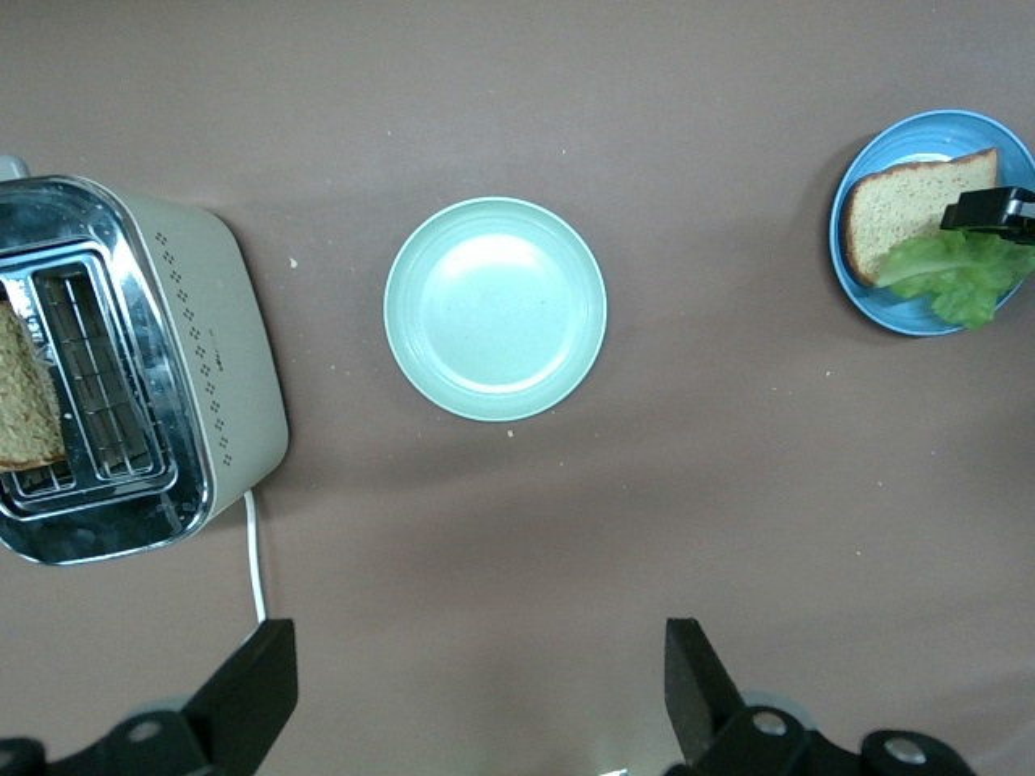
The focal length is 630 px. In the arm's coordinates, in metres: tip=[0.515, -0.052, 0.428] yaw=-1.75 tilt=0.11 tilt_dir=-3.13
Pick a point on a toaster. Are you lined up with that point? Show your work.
Toaster: at (126, 286)
Where the gripper would land: (501, 372)
Offset right in the picture ≈ -0.232 m
Offset up in the picture ≈ 0.088 m
Picture right, in the arm's axes = (cos(yaw), sin(yaw)) = (cos(-1.75), sin(-1.75)) = (-0.178, -0.984)
Picture up, in the arm's axes = (-sin(yaw), cos(yaw)) = (0.984, -0.178)
Move = offset right × picture right + offset up × picture up = -0.232 × (-0.178, -0.984) + 0.088 × (0.984, -0.178) = (0.128, 0.213) m
Target = tip + move = (0.515, -0.052) + (0.128, 0.213) = (0.643, 0.161) m
Distance to move = √(0.128² + 0.213²) = 0.249 m
Lined up (within 0.02 m)? 0.249 ≥ 0.02, so no
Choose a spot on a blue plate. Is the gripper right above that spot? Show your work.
Blue plate: at (494, 295)
Where the gripper would land: (501, 372)
Offset right in the picture ≈ -0.006 m
Offset up in the picture ≈ 0.071 m
Picture right, in the arm's axes = (cos(yaw), sin(yaw)) = (cos(-1.75), sin(-1.75)) = (-0.178, -0.984)
Picture up, in the arm's axes = (-sin(yaw), cos(yaw)) = (0.984, -0.178)
Move = offset right × picture right + offset up × picture up = -0.006 × (-0.178, -0.984) + 0.071 × (0.984, -0.178) = (0.071, -0.007) m
Target = tip + move = (0.515, -0.052) + (0.071, -0.007) = (0.586, -0.059) m
Distance to move = √(0.071² + (-0.007)²) = 0.071 m
Lined up (within 0.02 m)? 0.071 ≥ 0.02, so no
